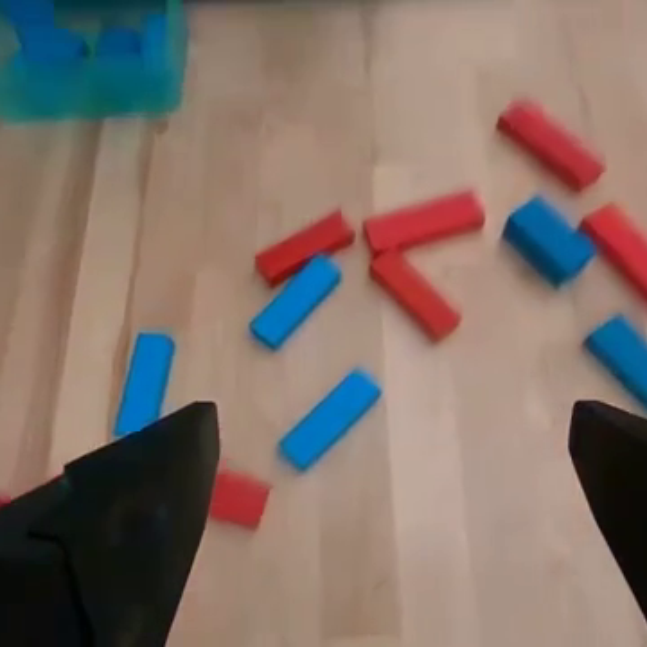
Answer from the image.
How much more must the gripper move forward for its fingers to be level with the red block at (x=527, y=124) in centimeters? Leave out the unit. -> 40.3
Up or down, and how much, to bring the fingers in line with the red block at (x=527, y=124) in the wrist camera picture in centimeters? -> 4.4 up
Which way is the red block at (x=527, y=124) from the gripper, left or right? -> right
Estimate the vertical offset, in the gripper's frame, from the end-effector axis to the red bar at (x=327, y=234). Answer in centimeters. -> 3.4 down
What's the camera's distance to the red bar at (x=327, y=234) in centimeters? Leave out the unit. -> 44.0
